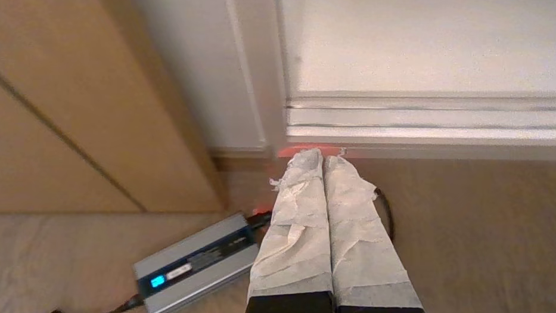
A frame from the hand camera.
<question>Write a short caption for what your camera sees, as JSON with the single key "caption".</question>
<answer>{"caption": "A gripper with tape-wrapped fingers pointing towards a white panel, with a grey electronic device on the floor beside a wooden panel"}</answer>
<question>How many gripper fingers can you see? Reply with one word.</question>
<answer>Two</answer>
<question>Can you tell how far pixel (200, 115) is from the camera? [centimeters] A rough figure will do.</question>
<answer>67 cm</answer>
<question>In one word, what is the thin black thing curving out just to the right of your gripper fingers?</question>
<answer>Cable</answer>
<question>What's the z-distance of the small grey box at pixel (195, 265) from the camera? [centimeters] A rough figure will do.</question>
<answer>67 cm</answer>
